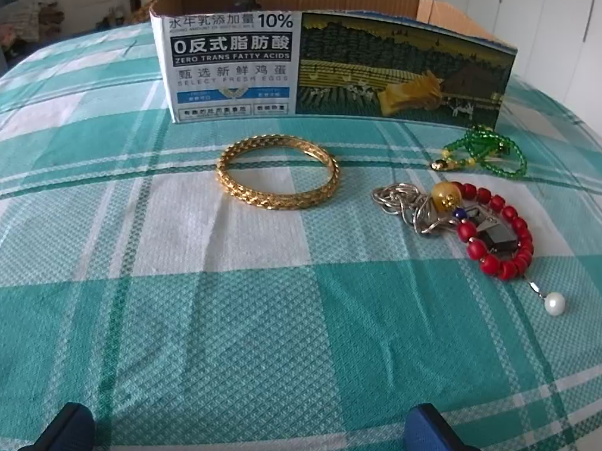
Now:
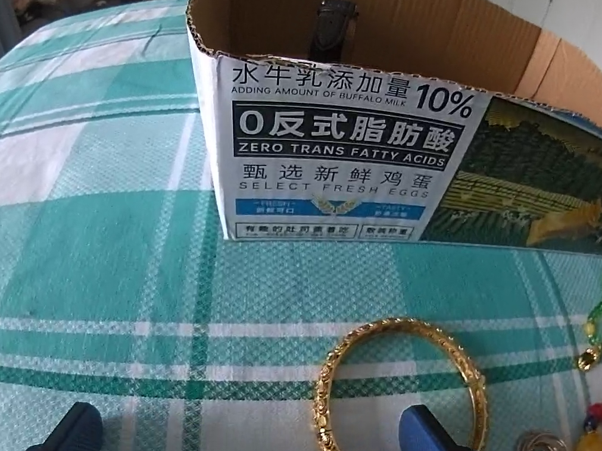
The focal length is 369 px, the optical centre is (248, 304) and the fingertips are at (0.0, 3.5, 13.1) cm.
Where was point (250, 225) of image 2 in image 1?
[187, 110]
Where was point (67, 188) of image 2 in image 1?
[77, 118]
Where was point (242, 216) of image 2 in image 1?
[181, 104]
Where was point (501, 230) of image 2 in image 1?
[354, 102]
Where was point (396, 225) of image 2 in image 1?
[275, 103]
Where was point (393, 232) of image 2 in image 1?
[275, 108]
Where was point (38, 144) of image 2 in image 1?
[54, 104]
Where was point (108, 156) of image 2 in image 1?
[103, 102]
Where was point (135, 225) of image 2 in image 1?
[120, 124]
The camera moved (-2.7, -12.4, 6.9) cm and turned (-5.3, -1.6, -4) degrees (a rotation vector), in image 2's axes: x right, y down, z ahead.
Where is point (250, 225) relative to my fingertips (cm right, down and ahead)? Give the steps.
In image 1: (187, 110)
Lens distortion: too large to triangulate
Depth by eye ≈ 14.3 cm
Right of the camera = (x - centre x) × depth / focal length = (250 - 248) × 14.3 / 369 = 0.1 cm
Down from the camera = (y - centre y) × depth / focal length = (225 - 304) × 14.3 / 369 = -3.1 cm
From the fingertips = (right, down, depth) - fingertips = (0.1, -3.1, 14.3) - (0.0, 3.5, 13.1) = (0.1, -6.6, 1.2) cm
If I closed now, would that point be between the fingertips? no
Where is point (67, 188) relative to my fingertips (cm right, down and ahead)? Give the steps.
In image 1: (77, 118)
Lens distortion: too large to triangulate
Depth by eye ≈ 17.1 cm
Right of the camera ≈ -9.5 cm
Down from the camera ≈ -6.1 cm
From the fingertips = (right, down, depth) - fingertips = (-9.5, -6.1, 17.1) - (0.0, 3.5, 13.1) = (-9.5, -9.6, 4.0) cm
If I closed now, would that point be between the fingertips? no
